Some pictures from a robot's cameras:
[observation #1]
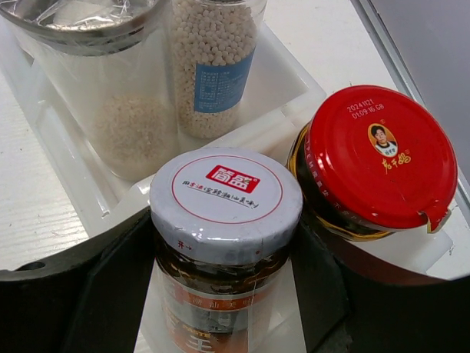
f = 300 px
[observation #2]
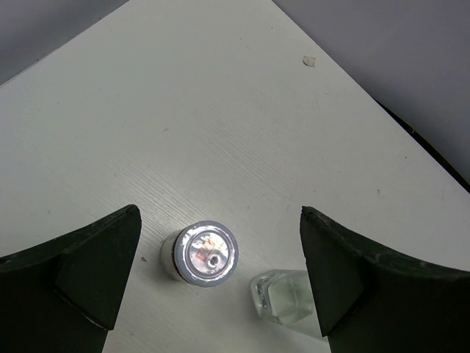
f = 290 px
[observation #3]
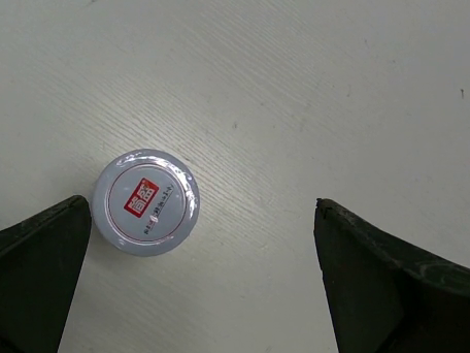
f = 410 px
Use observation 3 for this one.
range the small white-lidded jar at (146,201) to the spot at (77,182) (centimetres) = 10.4
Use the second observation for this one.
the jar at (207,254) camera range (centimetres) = 26.8
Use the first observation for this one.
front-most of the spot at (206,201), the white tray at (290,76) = spot at (206,201)
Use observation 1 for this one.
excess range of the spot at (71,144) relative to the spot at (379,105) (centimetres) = 8.2
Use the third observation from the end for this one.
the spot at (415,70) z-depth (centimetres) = 37.9
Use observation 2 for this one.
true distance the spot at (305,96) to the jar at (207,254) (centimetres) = 34.7
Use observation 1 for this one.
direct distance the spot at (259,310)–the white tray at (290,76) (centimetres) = 24.4
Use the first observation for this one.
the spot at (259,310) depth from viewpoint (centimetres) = 13.0
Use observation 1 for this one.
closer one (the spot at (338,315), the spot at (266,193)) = spot at (338,315)
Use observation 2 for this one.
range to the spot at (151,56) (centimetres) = 40.6
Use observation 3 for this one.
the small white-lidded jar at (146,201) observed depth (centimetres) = 22.6
